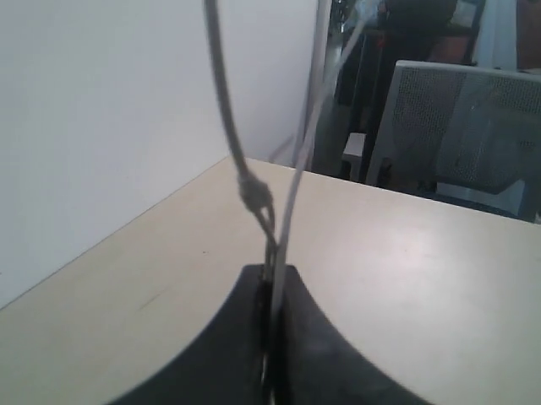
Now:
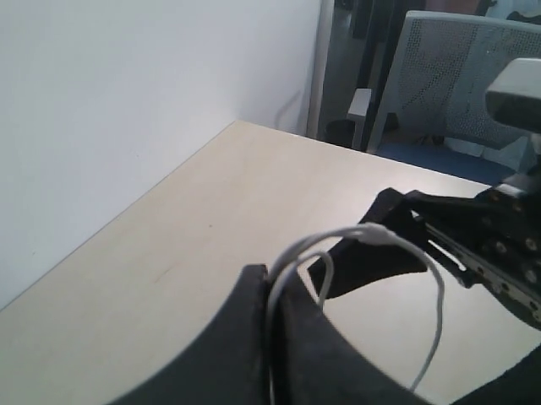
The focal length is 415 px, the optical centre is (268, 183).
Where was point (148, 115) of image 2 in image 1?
[141, 133]
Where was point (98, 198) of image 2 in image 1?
[81, 218]
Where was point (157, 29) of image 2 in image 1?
[156, 45]
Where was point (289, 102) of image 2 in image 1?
[283, 145]
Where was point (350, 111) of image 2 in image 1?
[345, 152]
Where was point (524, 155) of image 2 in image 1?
[522, 200]
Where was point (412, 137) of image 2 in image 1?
[406, 183]
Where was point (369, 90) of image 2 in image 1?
[363, 134]
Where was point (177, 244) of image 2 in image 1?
[168, 269]
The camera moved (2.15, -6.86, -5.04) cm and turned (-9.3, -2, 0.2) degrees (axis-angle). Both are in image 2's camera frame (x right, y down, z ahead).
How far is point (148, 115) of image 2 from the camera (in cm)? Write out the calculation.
Same point in image 1: (141, 133)
Lens distortion: small
Corrected for the turn = (141, 133) rotated by (9.3, 2, -0.2) degrees = (152, 64)
Shift in y = 64 - 115 = -51 px
Pixels from centre = 64 - 183 = -119 px
Depth = (focal length * move down - pixels from centre * move ahead) / shift = (415 * (-6.86) - (-119) * (-5.04)) / (-51) = (-2846.9 - 599.76) / (-51) = -3446.66 / (-51) = 67.6 cm
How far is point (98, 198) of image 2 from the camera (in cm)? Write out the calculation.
Same point in image 1: (81, 218)
Lens distortion: small
Corrected for the turn = (81, 218) rotated by (9.3, 2, -0.2) degrees = (98, 151)
Shift in y = 151 - 198 = -47 px
Pixels from centre = 151 - 183 = -32 px
Depth = (focal length * move down - pixels from centre * move ahead) / shift = (415 * (-6.86) - (-32) * (-5.04)) / (-47) = (-2846.9 - 161.28) / (-47) = -3008.18 / (-47) = 64.0 cm
